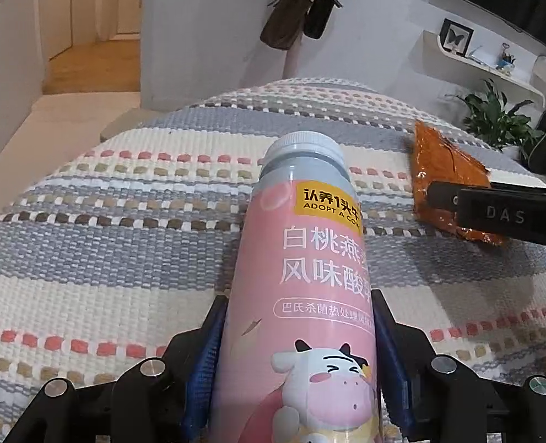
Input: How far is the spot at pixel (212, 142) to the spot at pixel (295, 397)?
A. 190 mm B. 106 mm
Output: A
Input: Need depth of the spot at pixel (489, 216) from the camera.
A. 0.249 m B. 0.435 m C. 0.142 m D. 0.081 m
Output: C
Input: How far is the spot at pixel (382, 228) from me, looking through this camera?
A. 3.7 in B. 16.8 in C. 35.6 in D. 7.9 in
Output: D
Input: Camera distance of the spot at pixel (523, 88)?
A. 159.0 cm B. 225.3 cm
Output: A
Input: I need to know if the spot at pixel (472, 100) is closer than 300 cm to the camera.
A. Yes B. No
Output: A
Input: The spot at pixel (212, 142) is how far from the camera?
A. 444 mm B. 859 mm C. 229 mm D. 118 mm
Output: C
